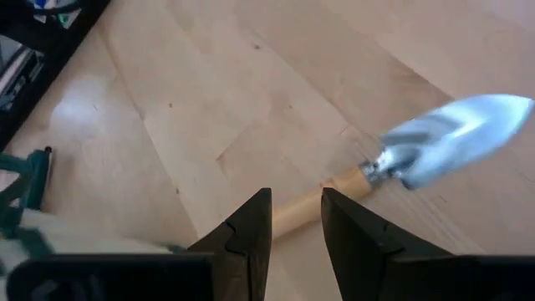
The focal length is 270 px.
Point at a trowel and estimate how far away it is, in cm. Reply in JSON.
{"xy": [450, 137], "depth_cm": 13.2}
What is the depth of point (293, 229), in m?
0.170
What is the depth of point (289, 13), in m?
0.215
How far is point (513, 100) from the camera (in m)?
0.131
